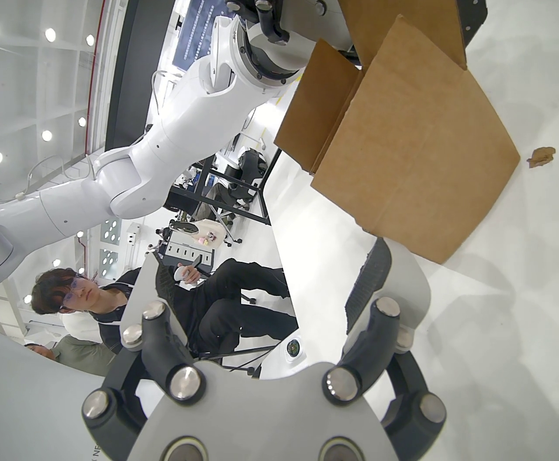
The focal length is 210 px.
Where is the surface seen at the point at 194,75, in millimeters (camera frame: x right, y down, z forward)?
(-97, -196, 256)

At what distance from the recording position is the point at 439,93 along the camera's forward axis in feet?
0.282

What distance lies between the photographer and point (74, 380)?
0.928 feet

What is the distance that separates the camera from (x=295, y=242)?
318 millimetres

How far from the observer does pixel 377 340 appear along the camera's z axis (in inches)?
2.59

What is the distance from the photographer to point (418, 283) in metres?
0.078

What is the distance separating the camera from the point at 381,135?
0.295ft

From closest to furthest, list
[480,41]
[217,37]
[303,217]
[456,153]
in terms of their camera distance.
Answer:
1. [456,153]
2. [480,41]
3. [217,37]
4. [303,217]

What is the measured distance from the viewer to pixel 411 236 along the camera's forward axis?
0.118m

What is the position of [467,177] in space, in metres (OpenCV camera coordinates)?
(0.104, -0.030, 0.106)

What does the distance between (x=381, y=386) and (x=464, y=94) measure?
0.186 meters

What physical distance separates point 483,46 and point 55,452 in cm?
57.2

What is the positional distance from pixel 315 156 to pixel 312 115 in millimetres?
25

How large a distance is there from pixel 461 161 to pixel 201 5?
411.8 centimetres

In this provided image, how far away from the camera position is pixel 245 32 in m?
0.177

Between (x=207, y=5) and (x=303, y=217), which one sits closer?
(x=303, y=217)

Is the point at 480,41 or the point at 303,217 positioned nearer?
the point at 480,41
